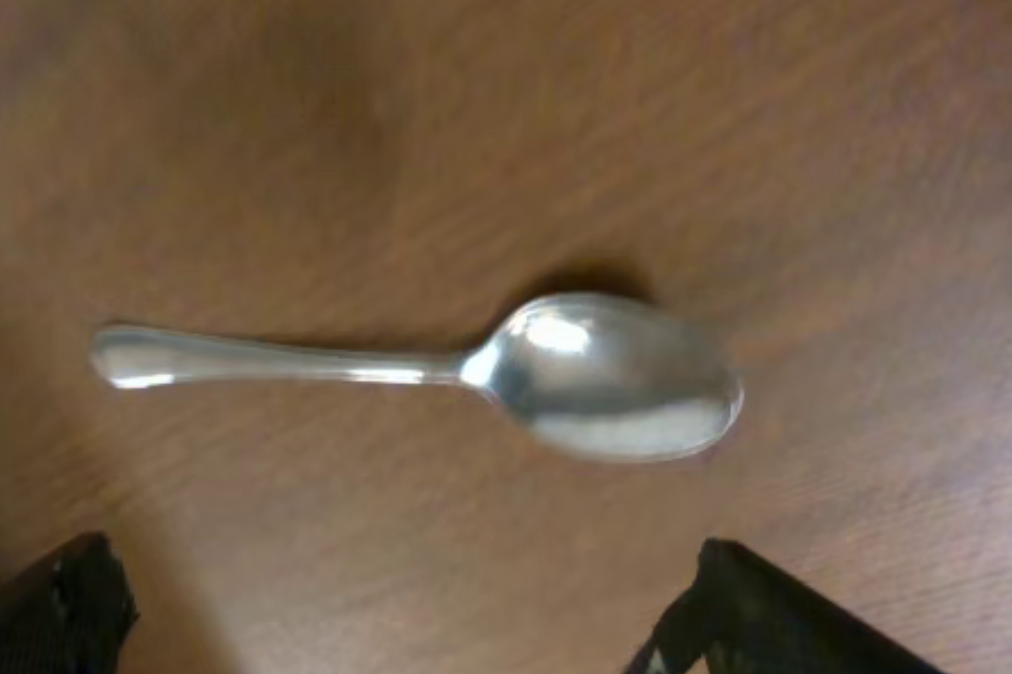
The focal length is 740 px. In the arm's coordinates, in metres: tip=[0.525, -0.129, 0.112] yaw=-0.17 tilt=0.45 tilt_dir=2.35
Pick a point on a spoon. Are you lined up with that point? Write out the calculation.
Spoon: pixel (595, 368)
Going straight down, the gripper lands at: (552, 372)
Gap right in the image: about 0.011 m
Gap up in the image: about 0.002 m
Image right, in the arm's axes = (cos(yaw), sin(yaw)) = (cos(-0.17), sin(-0.17)) = (0.986, -0.169)
Image up, in the arm's axes = (-sin(yaw), cos(yaw)) = (0.169, 0.986)
Move = gap right * image right + gap up * image up = 0.011 * (0.986, -0.169) + 0.002 * (0.169, 0.986) = (0.011, 0.000) m
New position = tip + move = (0.525, -0.129) + (0.011, 0.000) = (0.536, -0.129) m
Length of the move = sqrt(0.011^2 + 0.000^2) = 0.011 m
Lined up (within 0.02 m)? 0.011 < 0.02, so yes
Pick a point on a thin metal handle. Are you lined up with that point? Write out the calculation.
Thin metal handle: pixel (146, 357)
Going straight down, the gripper lands at: (552, 372)
Gap right in the image: about -0.129 m
Gap up in the image: about -0.009 m, after correcting for the viewing angle (in raw pixels, the point is above the landing spot)
Image right, in the arm's axes = (cos(yaw), sin(yaw)) = (cos(-0.17), sin(-0.17)) = (0.986, -0.169)
Image up, in the arm's axes = (-sin(yaw), cos(yaw)) = (0.169, 0.986)
Move = gap right * image right + gap up * image up = -0.129 * (0.986, -0.169) + (-0.009) * (0.169, 0.986) = (-0.129, 0.013) m
New position = tip + move = (0.525, -0.129) + (-0.129, 0.013) = (0.396, -0.116) m
Length of the move = sqrt((-0.129)^2 + 0.013^2) = 0.130 m
Lined up (within 0.02 m)? 0.130 >= 0.02, so no
